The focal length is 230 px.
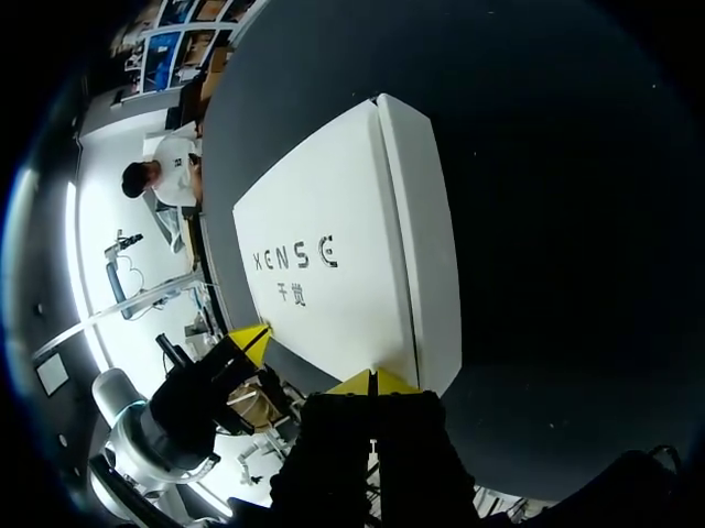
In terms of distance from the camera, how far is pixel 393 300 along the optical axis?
0.284 feet

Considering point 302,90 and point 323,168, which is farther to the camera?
point 302,90

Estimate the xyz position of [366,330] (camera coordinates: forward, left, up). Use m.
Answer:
(0.103, 0.001, -0.022)

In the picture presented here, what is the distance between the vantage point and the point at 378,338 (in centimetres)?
9.9

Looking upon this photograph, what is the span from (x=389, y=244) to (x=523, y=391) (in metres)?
0.111

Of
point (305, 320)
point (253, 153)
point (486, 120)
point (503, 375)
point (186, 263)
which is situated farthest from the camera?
point (186, 263)

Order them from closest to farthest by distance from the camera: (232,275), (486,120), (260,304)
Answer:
(486,120), (260,304), (232,275)

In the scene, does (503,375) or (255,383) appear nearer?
(503,375)

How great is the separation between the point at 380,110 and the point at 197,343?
3.348m

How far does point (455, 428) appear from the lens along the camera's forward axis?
0.140 meters

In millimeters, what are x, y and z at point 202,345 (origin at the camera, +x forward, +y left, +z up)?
(2394, 2204, -857)

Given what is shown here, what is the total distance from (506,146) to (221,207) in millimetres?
476

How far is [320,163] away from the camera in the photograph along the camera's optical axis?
0.303 feet

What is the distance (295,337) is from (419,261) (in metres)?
0.120

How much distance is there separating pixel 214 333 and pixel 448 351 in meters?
1.470

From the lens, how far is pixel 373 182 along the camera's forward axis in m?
0.076

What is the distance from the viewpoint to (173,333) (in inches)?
84.85

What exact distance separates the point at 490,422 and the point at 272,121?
329 mm

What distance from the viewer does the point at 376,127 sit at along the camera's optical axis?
0.070 meters

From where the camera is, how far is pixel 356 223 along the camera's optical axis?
0.087 meters

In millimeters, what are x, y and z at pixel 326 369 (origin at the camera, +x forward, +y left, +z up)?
(144, 28, -58)

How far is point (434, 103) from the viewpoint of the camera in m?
0.088
